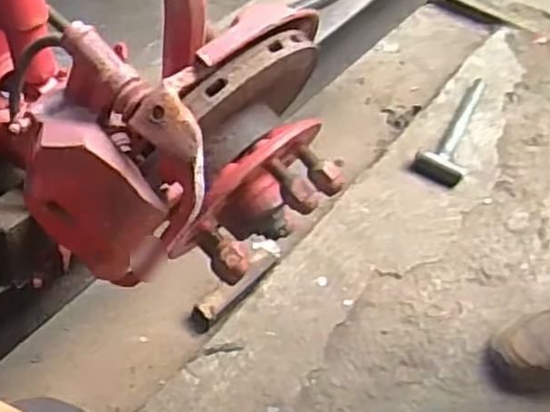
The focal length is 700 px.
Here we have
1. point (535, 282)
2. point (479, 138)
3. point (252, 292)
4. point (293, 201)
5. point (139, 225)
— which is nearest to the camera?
point (139, 225)

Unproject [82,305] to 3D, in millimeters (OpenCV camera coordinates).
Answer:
(-314, 162, 1102)

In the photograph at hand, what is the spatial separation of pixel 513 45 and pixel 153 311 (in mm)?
992

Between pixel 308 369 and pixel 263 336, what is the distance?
0.265ft

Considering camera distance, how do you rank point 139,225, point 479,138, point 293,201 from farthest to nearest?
point 479,138
point 293,201
point 139,225

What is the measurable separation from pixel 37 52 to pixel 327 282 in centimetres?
66.3

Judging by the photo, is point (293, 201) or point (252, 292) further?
point (252, 292)

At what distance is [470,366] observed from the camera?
3.552 feet

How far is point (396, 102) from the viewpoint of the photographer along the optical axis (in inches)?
60.30

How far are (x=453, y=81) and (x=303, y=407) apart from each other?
2.592 feet

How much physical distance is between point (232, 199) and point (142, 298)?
24.35 inches

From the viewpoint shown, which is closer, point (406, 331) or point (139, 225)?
point (139, 225)

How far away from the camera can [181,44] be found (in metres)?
0.487

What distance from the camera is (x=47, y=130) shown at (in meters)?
0.464

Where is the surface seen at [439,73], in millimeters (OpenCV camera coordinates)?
(344, -280, 1628)

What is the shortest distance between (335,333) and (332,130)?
21.04 inches

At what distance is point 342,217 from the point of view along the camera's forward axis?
48.36 inches

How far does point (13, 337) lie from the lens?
755 millimetres

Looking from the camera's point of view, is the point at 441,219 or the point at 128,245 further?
the point at 441,219

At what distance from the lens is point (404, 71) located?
1.614 m

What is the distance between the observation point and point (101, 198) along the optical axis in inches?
18.14

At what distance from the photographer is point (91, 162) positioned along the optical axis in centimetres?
45.0

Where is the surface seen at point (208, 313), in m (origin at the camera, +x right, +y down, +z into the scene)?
(-0.105, 0.171, 1.098)
